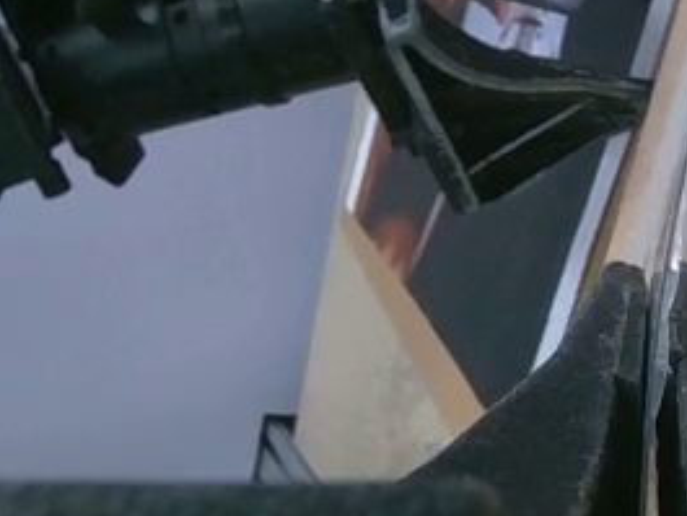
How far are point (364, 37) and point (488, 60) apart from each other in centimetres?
4.1

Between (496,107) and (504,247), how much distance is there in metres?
0.15

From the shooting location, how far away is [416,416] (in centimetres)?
60.2

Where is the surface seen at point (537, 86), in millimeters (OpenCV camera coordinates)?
(63, -56, 369)

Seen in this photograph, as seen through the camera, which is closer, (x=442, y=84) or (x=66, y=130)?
(x=442, y=84)

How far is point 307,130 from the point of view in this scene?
80.0 cm

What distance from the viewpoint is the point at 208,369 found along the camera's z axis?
0.82 meters

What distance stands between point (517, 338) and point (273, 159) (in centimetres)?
34.3

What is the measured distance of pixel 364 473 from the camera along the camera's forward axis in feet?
2.19

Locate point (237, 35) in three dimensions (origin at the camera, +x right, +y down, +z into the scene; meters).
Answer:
(-0.032, -0.070, 0.372)

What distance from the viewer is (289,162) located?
0.80 meters

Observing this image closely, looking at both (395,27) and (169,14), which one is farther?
(169,14)

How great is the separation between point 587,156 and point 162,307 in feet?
1.37

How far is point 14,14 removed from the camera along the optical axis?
38.6cm

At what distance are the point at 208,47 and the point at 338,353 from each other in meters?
0.38

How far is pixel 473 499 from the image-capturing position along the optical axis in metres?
0.04

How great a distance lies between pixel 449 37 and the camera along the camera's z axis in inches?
13.80

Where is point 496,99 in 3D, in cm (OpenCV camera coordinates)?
(5.0, -5.2, 37.3)

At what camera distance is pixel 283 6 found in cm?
36.5

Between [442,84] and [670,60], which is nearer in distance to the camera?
[442,84]

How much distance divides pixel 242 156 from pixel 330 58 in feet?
1.40
